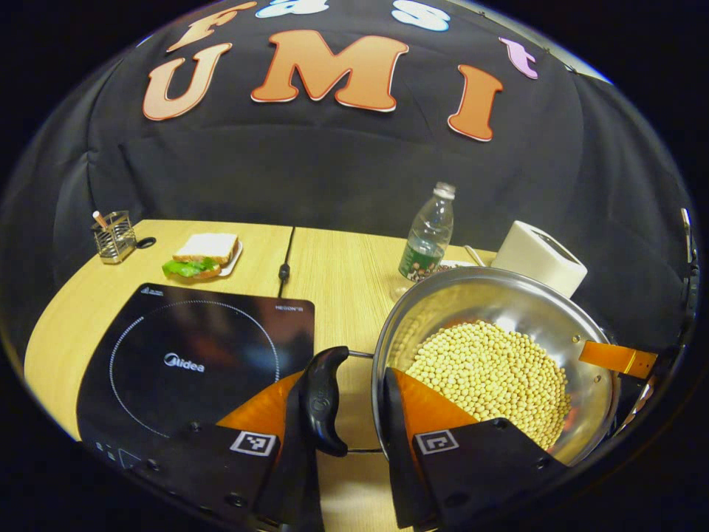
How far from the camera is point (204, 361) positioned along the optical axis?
0.619ft

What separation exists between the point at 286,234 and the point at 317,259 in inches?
5.44

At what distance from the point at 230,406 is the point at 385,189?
592 millimetres

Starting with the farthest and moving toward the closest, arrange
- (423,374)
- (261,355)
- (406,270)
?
(406,270)
(261,355)
(423,374)

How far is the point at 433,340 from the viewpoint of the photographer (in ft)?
0.73

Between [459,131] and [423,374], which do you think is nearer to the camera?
[423,374]

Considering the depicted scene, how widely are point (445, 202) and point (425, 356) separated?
0.22 metres

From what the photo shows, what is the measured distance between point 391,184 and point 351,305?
0.38 m

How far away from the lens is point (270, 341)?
9.49 inches

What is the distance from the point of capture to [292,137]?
464mm

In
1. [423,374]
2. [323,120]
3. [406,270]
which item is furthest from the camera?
[323,120]

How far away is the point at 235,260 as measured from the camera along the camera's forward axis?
404 millimetres

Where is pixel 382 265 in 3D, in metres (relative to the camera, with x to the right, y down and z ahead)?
(0.060, -0.001, 0.495)

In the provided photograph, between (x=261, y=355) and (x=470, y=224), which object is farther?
(x=470, y=224)

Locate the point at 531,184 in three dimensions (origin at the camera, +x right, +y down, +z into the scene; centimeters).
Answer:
(54.2, -28.0, 52.2)

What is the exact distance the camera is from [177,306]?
0.24 m

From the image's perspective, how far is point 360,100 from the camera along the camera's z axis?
1.357ft

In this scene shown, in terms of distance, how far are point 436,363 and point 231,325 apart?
0.757 feet

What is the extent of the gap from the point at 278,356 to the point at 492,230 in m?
0.72

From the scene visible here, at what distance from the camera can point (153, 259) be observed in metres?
0.36

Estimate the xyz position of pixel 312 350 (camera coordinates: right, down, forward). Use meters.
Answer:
(-0.047, 0.109, 0.247)

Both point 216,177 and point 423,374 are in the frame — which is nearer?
point 423,374

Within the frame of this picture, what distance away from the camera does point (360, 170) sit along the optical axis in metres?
0.54
